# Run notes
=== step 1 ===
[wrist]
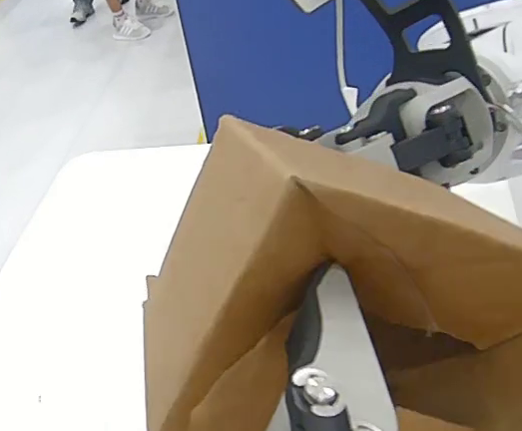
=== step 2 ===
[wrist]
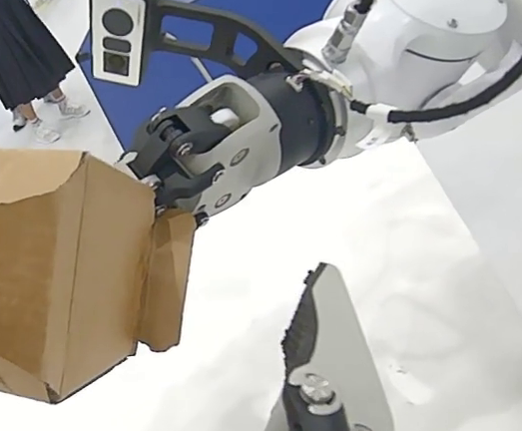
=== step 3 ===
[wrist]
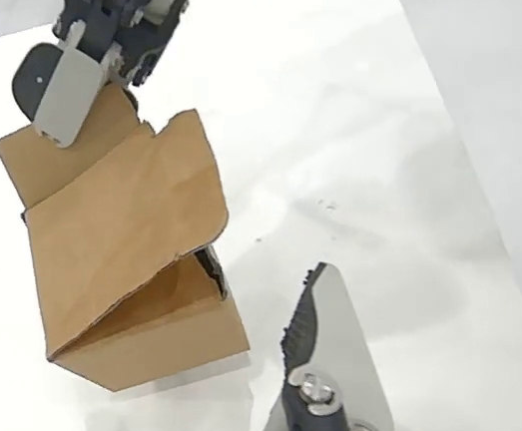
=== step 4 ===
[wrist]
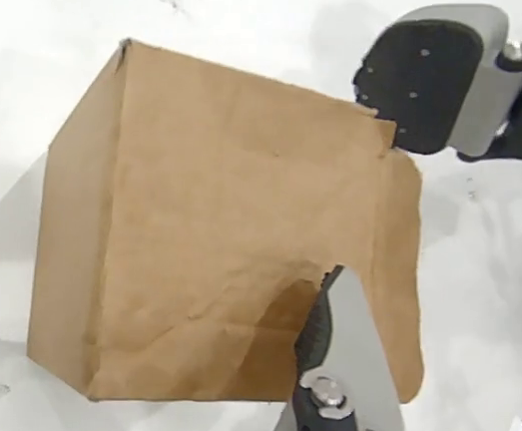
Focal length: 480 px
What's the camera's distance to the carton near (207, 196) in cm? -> Maybe 11.6 cm.
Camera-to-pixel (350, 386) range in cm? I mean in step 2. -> Its depth is about 10.0 cm.
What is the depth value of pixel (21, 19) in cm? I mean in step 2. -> It's about 241.4 cm away.
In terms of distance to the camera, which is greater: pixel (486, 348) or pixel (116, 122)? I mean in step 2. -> pixel (116, 122)
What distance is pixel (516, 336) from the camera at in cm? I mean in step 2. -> Looks like 40.6 cm.
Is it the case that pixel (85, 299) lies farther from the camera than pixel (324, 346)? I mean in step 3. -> yes
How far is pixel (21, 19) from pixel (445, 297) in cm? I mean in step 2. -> Close to 266.8 cm.
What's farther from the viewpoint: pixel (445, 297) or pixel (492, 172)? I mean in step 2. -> Pixel (492, 172) is deeper.
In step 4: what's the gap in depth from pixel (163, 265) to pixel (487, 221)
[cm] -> About 20.3 cm.
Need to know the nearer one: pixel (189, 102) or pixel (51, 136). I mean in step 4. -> Going with pixel (189, 102).
